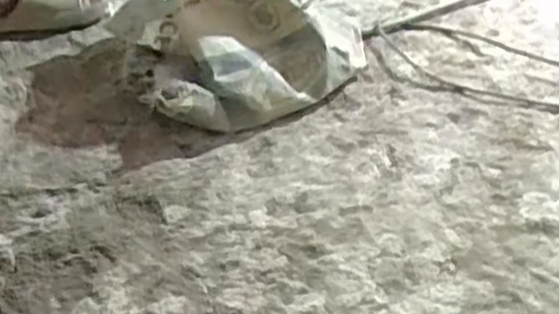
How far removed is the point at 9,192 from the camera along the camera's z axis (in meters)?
0.974

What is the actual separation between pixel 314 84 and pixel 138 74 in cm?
27.1

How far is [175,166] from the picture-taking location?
40.86 inches

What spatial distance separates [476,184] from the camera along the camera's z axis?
1.066 m

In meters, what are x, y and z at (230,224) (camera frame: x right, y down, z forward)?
(-0.063, 0.087, 0.969)

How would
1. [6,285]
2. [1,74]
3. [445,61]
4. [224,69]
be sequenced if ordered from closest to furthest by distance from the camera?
[6,285]
[224,69]
[1,74]
[445,61]

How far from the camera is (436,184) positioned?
3.475 ft

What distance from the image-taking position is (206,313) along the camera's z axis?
858 mm

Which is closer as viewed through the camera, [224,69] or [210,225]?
[210,225]

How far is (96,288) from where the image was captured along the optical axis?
0.879 m

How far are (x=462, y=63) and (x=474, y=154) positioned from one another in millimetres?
223

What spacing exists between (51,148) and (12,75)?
0.190 metres

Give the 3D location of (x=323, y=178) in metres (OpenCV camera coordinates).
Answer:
(0.062, 0.030, 1.062)

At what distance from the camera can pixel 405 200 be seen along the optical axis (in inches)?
40.78

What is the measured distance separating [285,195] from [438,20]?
1.730ft

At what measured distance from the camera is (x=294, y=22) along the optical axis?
1111 millimetres

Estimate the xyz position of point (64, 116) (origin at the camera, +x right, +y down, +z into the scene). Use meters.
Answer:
(-0.312, -0.058, 1.075)

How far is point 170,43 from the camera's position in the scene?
43.71 inches

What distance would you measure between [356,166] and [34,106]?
488mm

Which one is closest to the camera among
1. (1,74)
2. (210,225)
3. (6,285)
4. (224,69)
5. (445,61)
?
(6,285)

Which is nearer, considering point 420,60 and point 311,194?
point 311,194

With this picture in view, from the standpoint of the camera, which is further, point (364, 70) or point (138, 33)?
point (364, 70)

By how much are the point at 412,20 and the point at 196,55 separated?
459 mm
